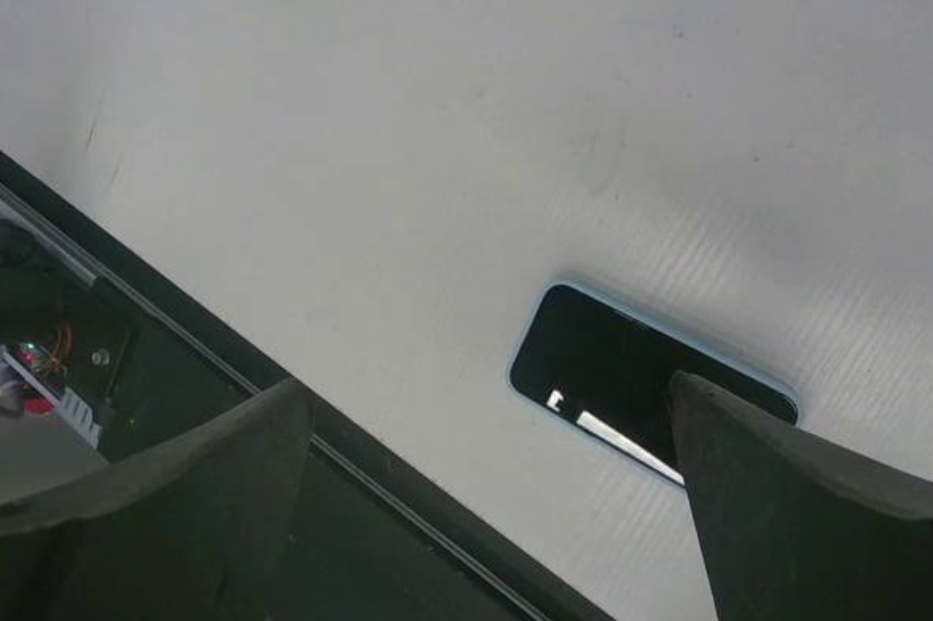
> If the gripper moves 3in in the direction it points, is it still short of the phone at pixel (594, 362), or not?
yes
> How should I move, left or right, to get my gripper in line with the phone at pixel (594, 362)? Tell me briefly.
To reach the phone at pixel (594, 362), the hand has to go right.
